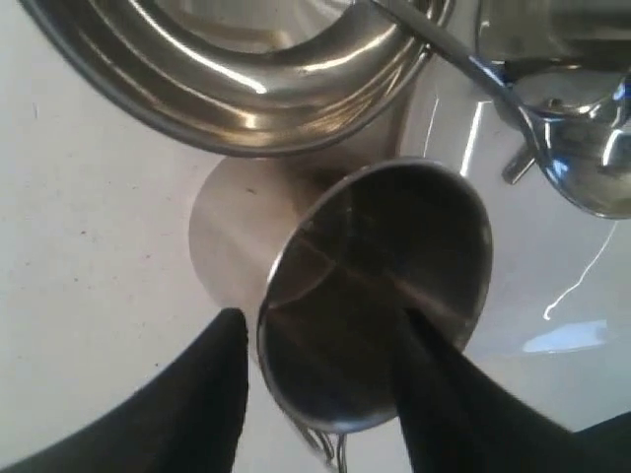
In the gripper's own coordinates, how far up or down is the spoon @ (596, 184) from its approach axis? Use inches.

1.0 inches up

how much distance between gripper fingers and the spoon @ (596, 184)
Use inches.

about 4.2 inches

